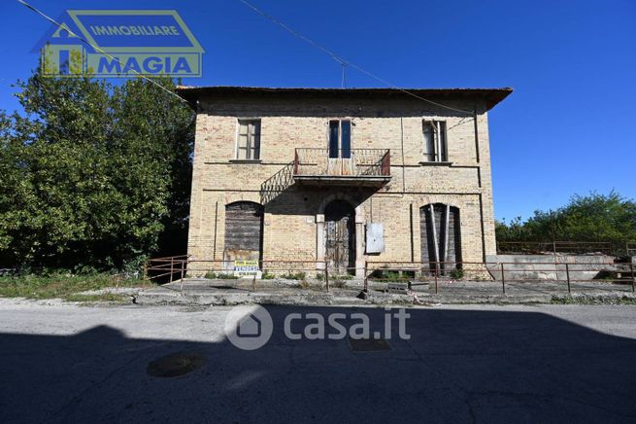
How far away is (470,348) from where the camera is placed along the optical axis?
4703mm

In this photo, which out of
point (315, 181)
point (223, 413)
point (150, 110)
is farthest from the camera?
point (150, 110)

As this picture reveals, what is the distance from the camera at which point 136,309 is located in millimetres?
7078

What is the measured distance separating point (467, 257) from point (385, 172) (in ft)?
15.6

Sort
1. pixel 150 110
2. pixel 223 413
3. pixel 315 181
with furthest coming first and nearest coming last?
pixel 150 110
pixel 315 181
pixel 223 413

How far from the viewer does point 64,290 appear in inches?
360

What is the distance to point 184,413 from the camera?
2.84 metres

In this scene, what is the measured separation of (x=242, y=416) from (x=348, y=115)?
38.0 feet

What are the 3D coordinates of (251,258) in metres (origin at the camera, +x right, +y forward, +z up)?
(-2.70, 11.70, -1.86)

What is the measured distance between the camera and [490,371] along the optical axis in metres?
3.83

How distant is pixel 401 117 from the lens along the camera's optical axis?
1245 centimetres

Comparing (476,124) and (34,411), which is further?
(476,124)

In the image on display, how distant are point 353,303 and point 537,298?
5.25 metres

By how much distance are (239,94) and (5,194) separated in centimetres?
911

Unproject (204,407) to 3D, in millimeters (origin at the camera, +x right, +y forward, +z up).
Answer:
(-1149, 2934, -1979)

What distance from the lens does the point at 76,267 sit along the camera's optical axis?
1160 centimetres

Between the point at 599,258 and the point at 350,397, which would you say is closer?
the point at 350,397

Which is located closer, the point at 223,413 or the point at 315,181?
the point at 223,413

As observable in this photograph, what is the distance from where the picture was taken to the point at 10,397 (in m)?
3.12

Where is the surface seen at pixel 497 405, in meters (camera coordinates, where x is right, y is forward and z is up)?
(1.88, 3.03, -2.01)

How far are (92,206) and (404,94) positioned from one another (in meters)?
12.9

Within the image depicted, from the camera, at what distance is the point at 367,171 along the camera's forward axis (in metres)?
11.9

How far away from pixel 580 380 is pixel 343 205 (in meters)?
8.98
